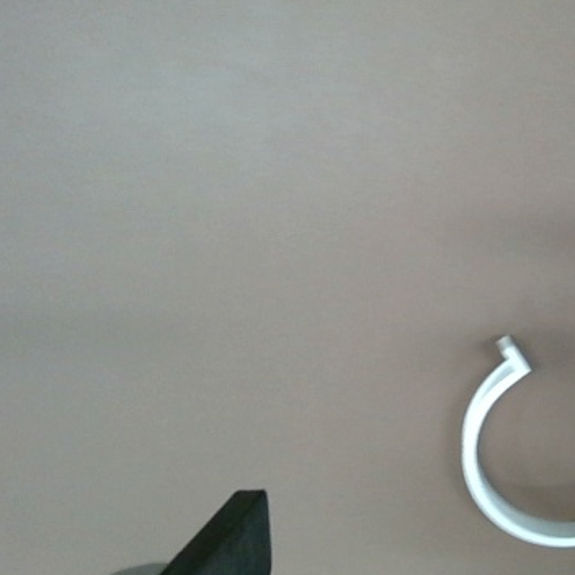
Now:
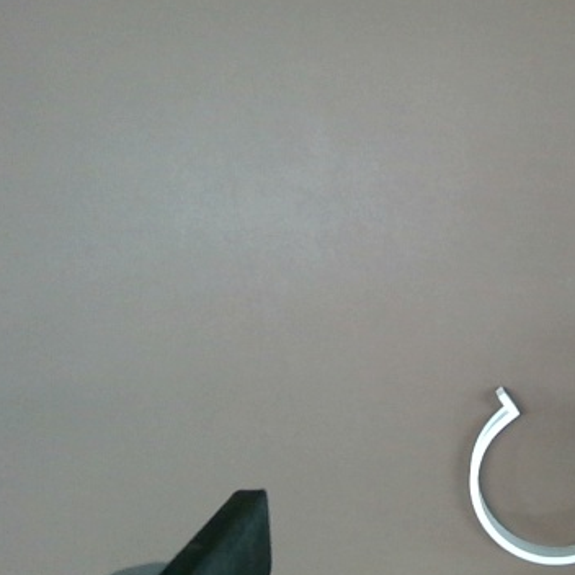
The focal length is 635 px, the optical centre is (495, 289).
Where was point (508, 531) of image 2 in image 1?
[509, 507]
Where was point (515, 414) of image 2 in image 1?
[523, 371]
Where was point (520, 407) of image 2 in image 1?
[529, 361]
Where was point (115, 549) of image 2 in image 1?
[17, 528]
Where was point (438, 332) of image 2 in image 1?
[427, 265]
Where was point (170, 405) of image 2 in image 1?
[77, 354]
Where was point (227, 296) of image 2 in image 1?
[145, 213]
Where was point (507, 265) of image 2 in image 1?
[518, 180]
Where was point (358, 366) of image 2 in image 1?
[323, 307]
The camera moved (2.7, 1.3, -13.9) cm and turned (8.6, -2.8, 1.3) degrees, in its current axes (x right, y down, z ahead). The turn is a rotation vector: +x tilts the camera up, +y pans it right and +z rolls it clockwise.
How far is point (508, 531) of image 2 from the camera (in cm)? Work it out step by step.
Same point in image 1: (509, 507)
Lens distortion: small
Corrected for the turn = (509, 507) rotated by (-8.6, 2.8, -1.3) degrees = (549, 620)
Disparity in y = 620 − 531 = 89 px
Pixels from centre = 620 − 289 = 331 px
Depth = (focal length × move down − pixels from centre × move ahead) ÷ disparity = (635 × 1.3 − 331 × (-13.9)) ÷ 89 = (825.5 − (-4600.9)) ÷ 89 = 5426.4 ÷ 89 = 61.0 cm
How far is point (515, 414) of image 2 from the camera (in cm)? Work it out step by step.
Same point in image 1: (523, 371)
Lens distortion: small
Corrected for the turn = (523, 371) rotated by (-8.6, 2.8, -1.3) degrees = (559, 470)
Disparity in y = 470 − 414 = 56 px
Pixels from centre = 470 − 289 = 181 px
Depth = (focal length × move down − pixels from centre × move ahead) ÷ disparity = (635 × 1.3 − 181 × (-13.9)) ÷ 56 = (825.5 − (-2515.9)) ÷ 56 = 3341.4 ÷ 56 = 59.7 cm
